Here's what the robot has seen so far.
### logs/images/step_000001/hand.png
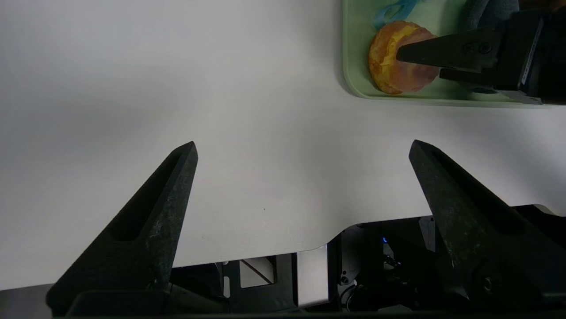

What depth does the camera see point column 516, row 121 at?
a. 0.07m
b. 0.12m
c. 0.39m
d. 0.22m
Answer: c. 0.39m
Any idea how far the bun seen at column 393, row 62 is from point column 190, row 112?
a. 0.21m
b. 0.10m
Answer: a. 0.21m
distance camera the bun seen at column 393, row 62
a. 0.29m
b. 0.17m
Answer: a. 0.29m
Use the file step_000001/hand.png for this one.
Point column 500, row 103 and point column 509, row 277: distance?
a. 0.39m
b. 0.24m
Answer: a. 0.39m
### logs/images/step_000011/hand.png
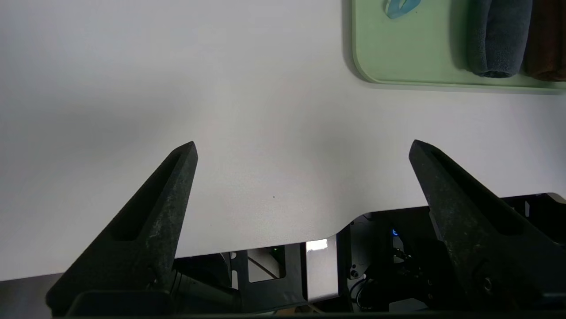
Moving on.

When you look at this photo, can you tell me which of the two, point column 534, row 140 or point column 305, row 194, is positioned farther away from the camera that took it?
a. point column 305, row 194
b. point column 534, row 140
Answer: b. point column 534, row 140
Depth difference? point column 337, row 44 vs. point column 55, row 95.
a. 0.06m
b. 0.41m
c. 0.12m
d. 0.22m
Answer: a. 0.06m
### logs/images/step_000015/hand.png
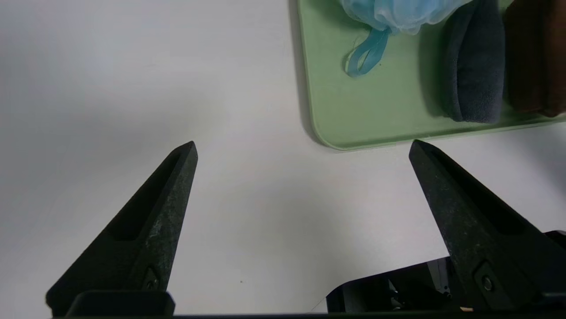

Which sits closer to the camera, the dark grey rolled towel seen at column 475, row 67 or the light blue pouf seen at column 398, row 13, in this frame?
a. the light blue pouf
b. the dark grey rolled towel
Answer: a. the light blue pouf
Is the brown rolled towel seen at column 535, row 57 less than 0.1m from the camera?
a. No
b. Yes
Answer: a. No
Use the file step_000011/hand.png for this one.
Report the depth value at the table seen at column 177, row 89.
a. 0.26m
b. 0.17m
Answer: a. 0.26m
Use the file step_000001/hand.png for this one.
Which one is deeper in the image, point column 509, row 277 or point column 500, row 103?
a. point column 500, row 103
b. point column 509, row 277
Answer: a. point column 500, row 103
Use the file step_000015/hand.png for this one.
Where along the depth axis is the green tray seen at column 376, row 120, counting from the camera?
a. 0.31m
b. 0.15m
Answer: a. 0.31m
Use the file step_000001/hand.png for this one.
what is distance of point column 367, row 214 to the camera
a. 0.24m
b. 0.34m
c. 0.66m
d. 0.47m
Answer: b. 0.34m
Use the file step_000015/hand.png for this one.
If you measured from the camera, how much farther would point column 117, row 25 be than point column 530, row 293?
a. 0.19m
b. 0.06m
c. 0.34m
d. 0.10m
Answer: a. 0.19m
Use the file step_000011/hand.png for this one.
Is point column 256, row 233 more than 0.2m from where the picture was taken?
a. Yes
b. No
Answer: a. Yes
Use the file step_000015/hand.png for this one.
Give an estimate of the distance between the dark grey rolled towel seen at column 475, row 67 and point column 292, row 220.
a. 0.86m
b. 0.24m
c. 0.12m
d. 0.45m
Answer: b. 0.24m
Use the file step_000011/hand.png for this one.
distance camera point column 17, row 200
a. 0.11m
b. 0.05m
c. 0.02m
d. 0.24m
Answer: d. 0.24m
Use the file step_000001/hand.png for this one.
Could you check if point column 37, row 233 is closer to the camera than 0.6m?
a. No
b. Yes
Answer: b. Yes
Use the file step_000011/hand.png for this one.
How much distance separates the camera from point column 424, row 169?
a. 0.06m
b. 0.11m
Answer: b. 0.11m
